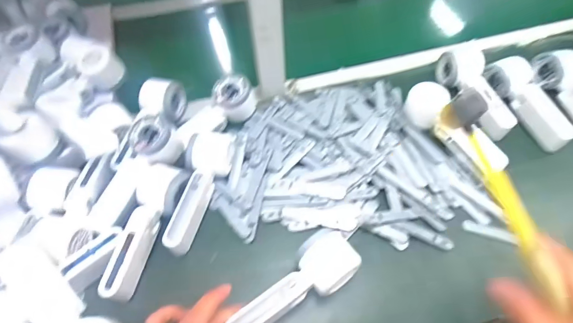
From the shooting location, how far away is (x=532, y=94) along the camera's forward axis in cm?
53.2

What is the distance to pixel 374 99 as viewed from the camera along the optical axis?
563mm

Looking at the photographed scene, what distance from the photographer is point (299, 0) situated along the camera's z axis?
4.637ft

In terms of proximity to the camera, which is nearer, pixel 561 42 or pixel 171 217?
pixel 171 217

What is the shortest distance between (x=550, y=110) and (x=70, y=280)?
67.4cm

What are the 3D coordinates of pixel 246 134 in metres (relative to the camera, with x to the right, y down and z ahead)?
(-0.061, -0.041, 0.521)

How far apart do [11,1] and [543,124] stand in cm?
94.6

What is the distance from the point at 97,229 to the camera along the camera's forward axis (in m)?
0.433

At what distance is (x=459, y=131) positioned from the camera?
1.656ft

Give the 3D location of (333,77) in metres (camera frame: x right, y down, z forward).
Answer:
(0.087, -0.152, 0.631)

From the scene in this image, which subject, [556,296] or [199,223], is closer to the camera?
[556,296]

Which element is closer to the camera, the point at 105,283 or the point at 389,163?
the point at 105,283

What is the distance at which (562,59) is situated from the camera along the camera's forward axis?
0.557 meters

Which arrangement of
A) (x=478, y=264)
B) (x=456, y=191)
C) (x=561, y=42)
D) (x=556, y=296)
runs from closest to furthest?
(x=556, y=296) < (x=478, y=264) < (x=456, y=191) < (x=561, y=42)

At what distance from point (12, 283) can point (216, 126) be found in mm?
298

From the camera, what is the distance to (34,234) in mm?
396

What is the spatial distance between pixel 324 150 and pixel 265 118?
114 millimetres

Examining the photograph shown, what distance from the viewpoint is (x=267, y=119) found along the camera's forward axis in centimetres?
54.8

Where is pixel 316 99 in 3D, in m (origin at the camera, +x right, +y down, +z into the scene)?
(0.049, -0.101, 0.567)

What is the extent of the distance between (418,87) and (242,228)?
0.335 m

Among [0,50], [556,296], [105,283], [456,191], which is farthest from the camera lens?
[0,50]

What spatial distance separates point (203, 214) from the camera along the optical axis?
46.2 cm

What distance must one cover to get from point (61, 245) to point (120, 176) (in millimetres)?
106
